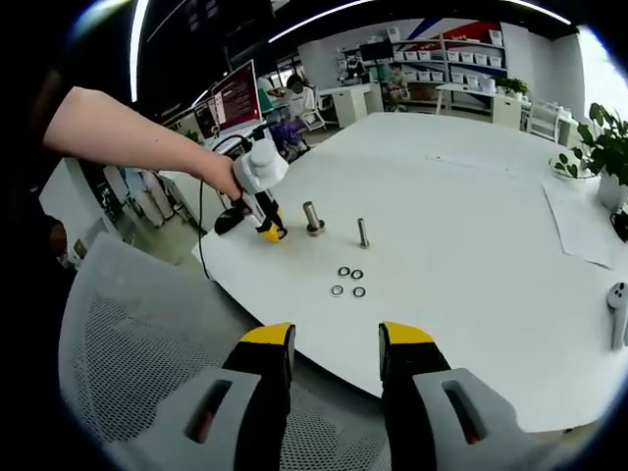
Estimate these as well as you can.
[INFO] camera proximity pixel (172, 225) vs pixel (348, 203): pixel (348, 203)
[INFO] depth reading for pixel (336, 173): 58 cm
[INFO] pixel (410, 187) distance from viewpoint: 44 cm
